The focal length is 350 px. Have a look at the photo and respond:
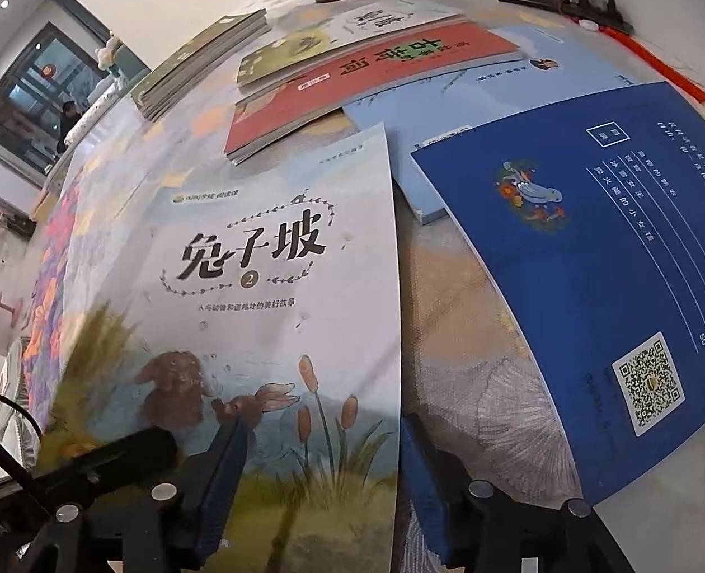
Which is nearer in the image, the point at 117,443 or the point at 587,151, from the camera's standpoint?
the point at 117,443

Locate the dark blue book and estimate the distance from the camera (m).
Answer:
(594,253), 0.109 m

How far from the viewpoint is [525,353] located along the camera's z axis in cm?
11.0

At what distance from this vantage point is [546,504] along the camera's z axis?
85 millimetres

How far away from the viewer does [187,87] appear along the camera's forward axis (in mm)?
382

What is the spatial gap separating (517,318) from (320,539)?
0.103 m

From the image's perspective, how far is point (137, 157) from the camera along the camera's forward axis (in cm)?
33.5

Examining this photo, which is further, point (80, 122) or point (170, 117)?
point (80, 122)

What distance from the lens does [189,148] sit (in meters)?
0.278

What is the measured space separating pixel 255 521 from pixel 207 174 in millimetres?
234

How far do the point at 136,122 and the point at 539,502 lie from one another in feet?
2.037

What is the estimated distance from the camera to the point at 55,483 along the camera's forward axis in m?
0.068

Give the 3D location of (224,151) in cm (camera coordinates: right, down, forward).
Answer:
(-9.1, -10.3, 22.9)

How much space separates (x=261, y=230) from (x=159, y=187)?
168 millimetres

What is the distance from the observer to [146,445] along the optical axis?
104 mm

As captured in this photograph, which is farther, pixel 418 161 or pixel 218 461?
pixel 418 161

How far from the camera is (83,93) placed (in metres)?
3.104

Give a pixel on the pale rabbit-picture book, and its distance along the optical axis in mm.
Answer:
[280, 287], 151 mm

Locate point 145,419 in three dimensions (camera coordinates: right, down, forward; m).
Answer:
(-0.096, 0.060, 0.130)
